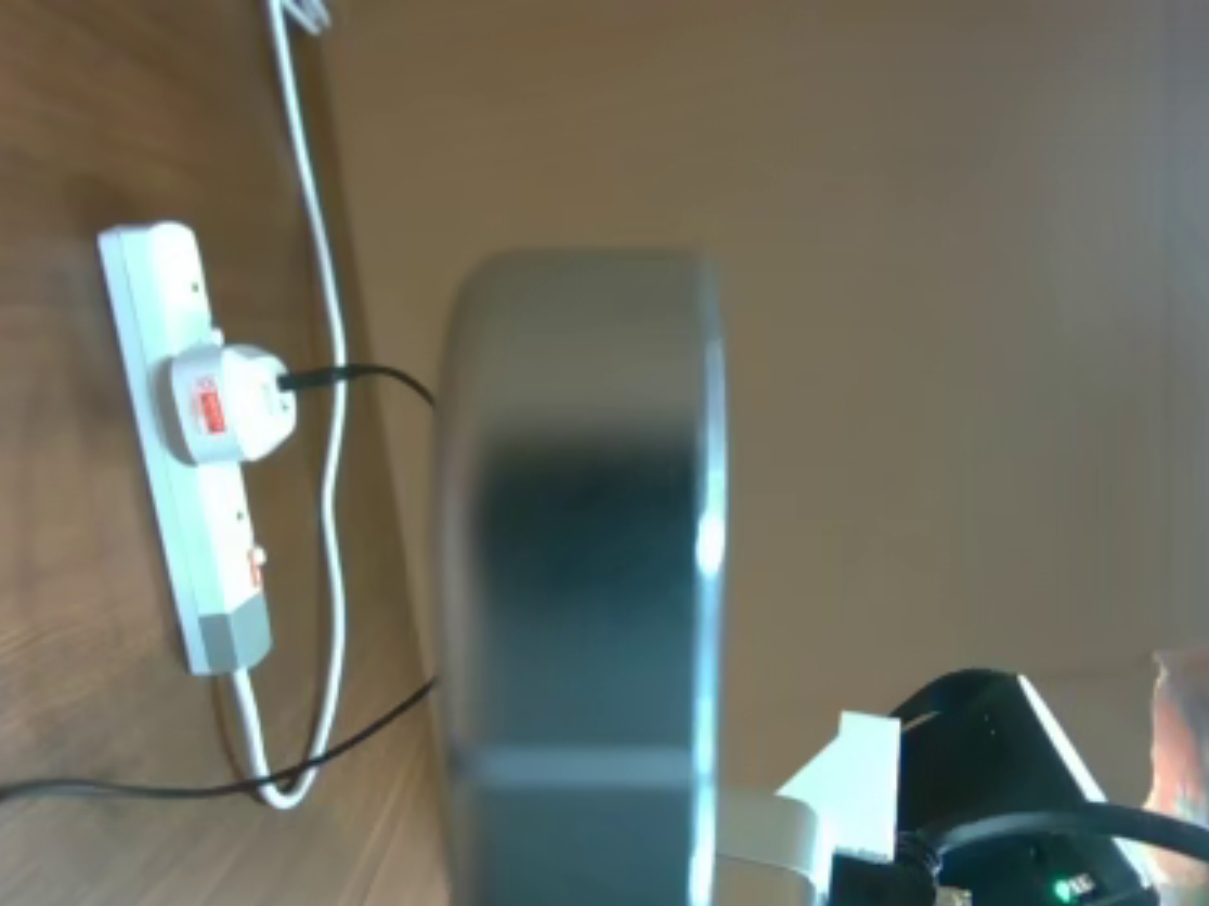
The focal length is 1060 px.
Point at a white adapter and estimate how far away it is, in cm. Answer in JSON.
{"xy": [212, 410], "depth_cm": 44.1}
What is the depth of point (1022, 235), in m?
0.808
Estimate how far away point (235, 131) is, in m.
0.605
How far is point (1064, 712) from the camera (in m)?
0.918
